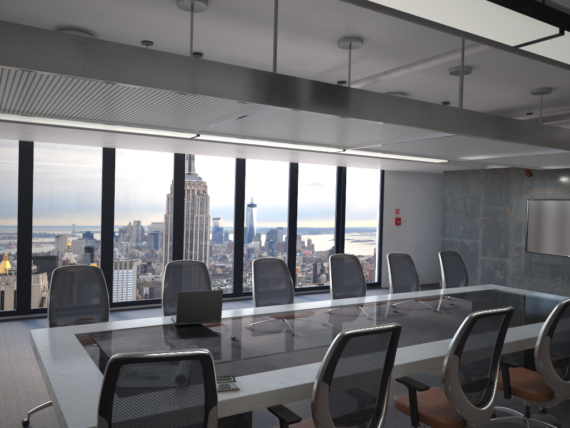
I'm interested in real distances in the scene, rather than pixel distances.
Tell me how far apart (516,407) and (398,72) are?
11.1 ft

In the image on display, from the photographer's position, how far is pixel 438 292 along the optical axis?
19.0 feet

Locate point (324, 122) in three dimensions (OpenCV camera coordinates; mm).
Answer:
(279, -638, 3460)

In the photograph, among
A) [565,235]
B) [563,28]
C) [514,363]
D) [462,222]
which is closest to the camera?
[563,28]

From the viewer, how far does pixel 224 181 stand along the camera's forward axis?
8.78 meters

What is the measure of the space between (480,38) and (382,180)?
764cm

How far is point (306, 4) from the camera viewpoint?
13.1 ft

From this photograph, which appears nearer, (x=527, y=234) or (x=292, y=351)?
(x=292, y=351)

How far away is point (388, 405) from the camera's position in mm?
4320

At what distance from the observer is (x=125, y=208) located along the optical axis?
7.89m

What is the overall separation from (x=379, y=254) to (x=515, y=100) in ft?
14.7

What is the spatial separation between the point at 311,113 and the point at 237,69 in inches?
24.8

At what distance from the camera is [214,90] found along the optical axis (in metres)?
2.63

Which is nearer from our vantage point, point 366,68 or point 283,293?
point 283,293

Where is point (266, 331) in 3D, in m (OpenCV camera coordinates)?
(-0.14, 0.91, 3.83)

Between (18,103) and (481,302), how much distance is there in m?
4.64

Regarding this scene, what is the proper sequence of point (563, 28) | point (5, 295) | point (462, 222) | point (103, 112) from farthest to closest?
point (462, 222) > point (5, 295) > point (103, 112) > point (563, 28)

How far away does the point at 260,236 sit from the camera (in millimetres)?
9206

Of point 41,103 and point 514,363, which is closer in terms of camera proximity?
point 41,103

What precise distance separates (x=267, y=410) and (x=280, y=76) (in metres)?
2.78

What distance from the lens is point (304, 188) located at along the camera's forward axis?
969 centimetres

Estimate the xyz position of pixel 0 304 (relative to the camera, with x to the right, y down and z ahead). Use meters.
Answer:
(-4.04, 1.27, 7.00)

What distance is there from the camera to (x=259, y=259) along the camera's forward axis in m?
5.21
